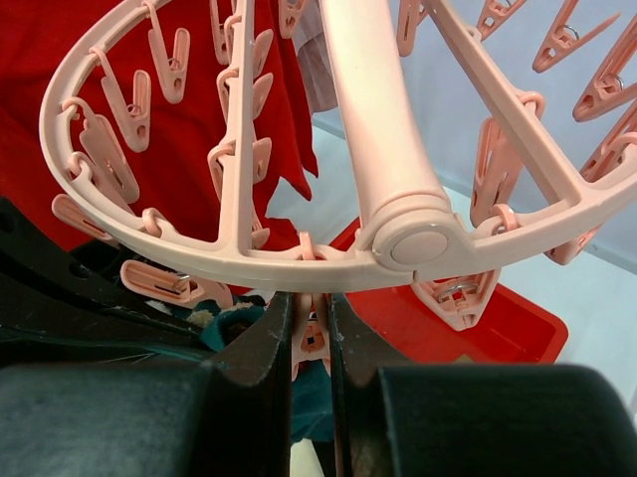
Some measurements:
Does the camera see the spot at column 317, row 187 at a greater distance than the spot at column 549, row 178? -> Yep.
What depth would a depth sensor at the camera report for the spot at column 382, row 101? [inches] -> 4.8 in from the camera.
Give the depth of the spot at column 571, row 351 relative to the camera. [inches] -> Roughly 19.3 in from the viewpoint.
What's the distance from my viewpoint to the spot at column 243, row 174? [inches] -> I'd say 5.8 in.
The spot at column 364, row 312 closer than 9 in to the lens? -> Nope.
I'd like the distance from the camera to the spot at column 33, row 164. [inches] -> 12.6 in.
